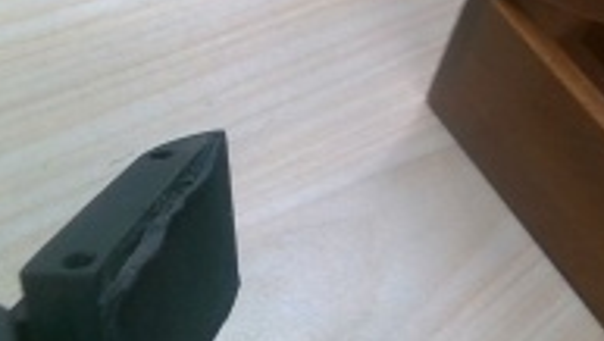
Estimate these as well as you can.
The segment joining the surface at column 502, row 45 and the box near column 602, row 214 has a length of 4.9 cm.
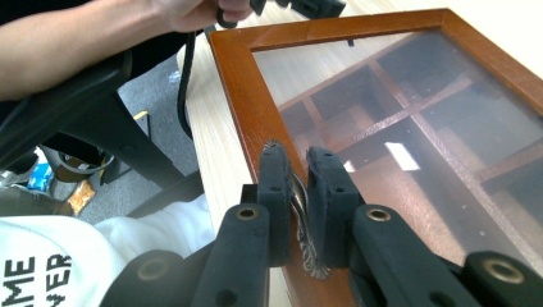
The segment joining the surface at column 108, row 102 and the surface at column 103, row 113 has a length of 1.9 cm.
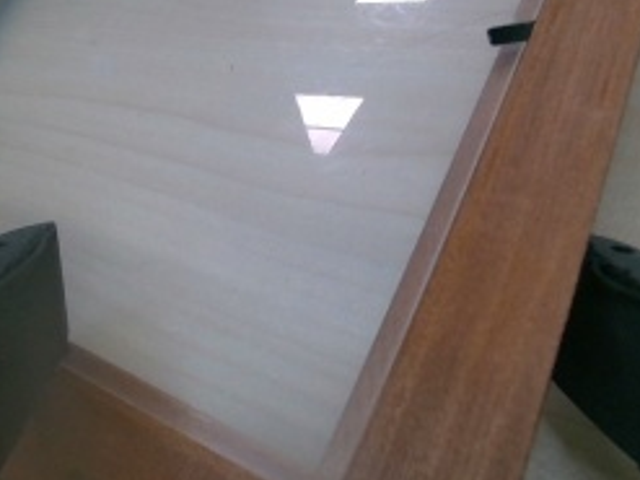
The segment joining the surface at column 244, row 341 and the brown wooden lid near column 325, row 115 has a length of 6.5 cm.
